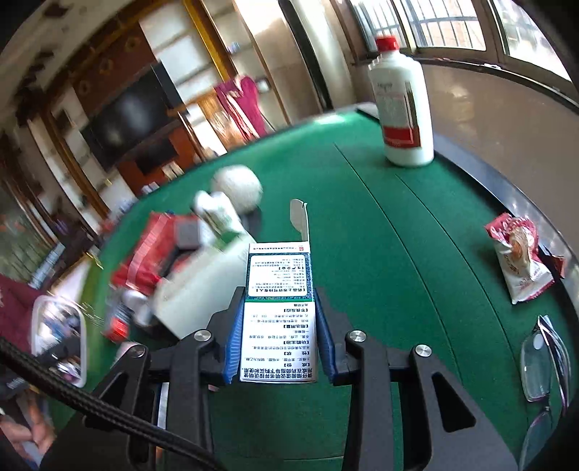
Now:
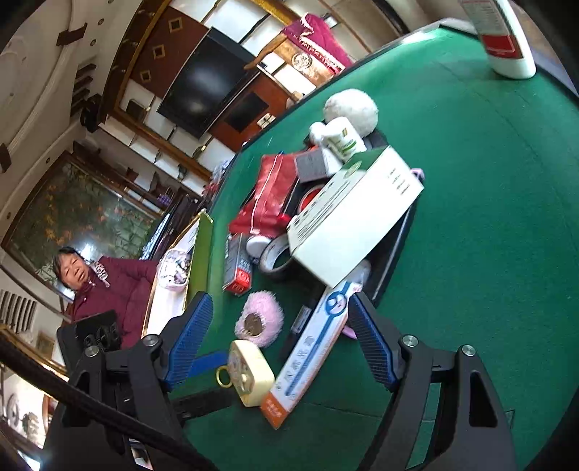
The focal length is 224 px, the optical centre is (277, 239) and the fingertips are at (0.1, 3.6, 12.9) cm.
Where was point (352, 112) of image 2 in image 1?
[235, 187]
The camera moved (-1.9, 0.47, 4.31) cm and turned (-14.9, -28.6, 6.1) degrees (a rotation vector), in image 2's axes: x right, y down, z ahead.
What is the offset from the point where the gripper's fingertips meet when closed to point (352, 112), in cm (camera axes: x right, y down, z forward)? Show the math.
Same point in image 1: (235, 187)
Lens distortion: too large to triangulate
Depth ~ 20.8 cm
Right of the camera ~ 8.3 cm
Down from the camera ~ -14.0 cm
From the fingertips = (right, down, depth) - fingertips = (8.3, -14.0, 20.8) - (0.1, 3.6, 12.9) = (8.2, -17.6, 7.9) cm
Would closing now pinch that exact spot? no
